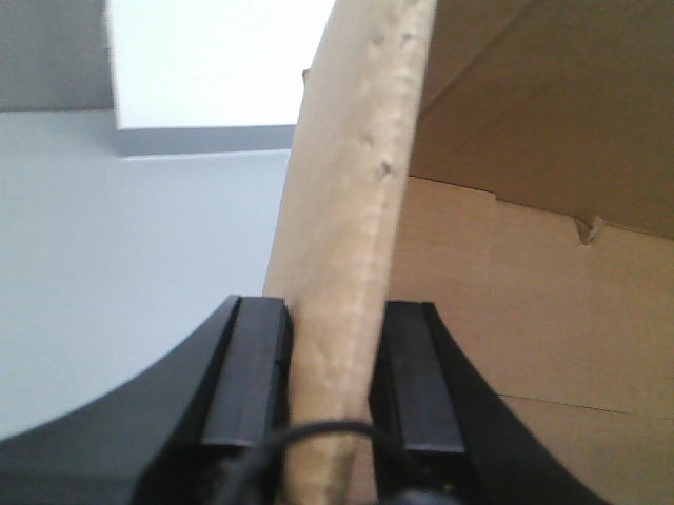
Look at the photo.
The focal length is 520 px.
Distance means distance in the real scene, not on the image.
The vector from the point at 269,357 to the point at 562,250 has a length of 338 mm.
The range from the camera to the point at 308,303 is 97 mm.
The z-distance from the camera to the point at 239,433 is 75 mm.
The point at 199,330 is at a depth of 98 mm.
